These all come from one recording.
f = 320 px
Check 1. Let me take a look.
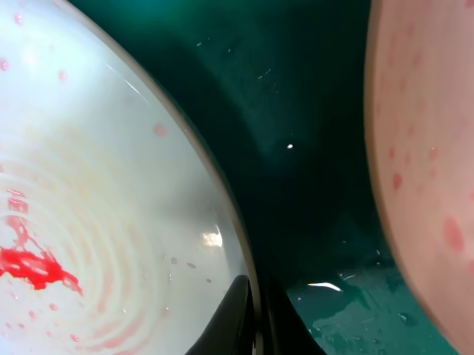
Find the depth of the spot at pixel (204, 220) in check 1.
94 millimeters
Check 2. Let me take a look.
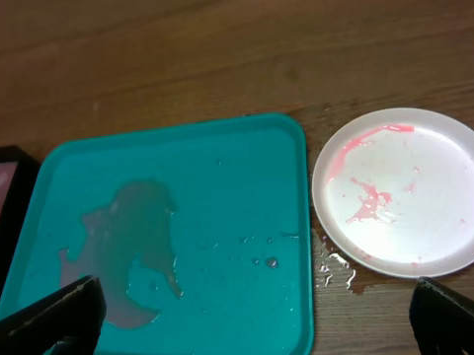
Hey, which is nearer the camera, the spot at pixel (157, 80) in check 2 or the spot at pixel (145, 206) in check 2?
the spot at pixel (145, 206) in check 2
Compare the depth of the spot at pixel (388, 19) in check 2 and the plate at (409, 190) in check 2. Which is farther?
the spot at pixel (388, 19) in check 2
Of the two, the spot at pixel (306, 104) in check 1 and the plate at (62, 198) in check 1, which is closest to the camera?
the spot at pixel (306, 104) in check 1
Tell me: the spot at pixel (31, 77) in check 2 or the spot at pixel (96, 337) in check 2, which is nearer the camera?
the spot at pixel (96, 337) in check 2
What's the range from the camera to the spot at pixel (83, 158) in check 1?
96 millimeters
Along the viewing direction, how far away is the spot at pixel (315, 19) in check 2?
476 millimeters
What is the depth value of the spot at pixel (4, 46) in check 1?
89 millimeters
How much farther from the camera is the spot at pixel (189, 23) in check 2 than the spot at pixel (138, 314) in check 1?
451 millimeters
